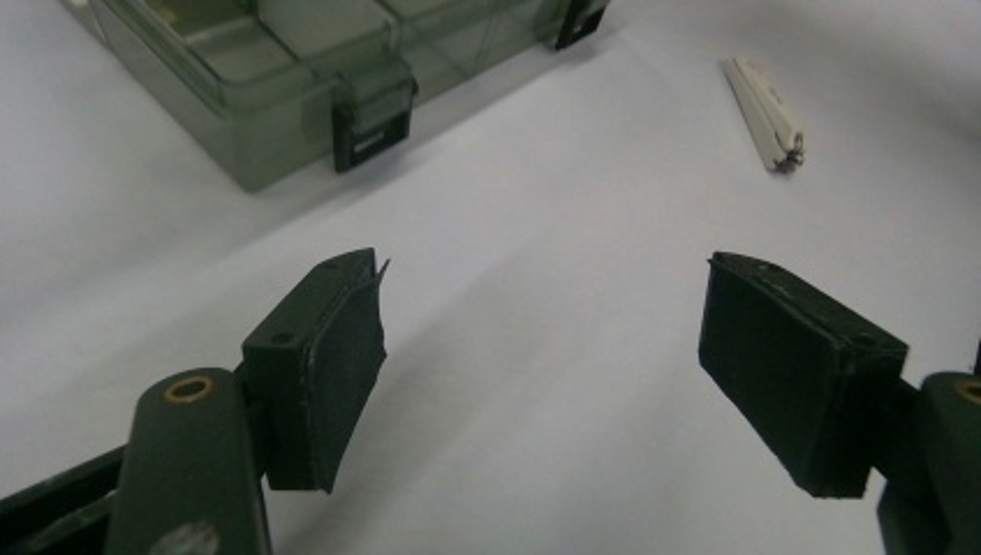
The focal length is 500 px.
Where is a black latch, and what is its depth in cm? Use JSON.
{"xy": [375, 91], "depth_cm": 13.4}
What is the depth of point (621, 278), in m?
0.167
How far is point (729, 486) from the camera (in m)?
0.143
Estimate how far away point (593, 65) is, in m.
0.220
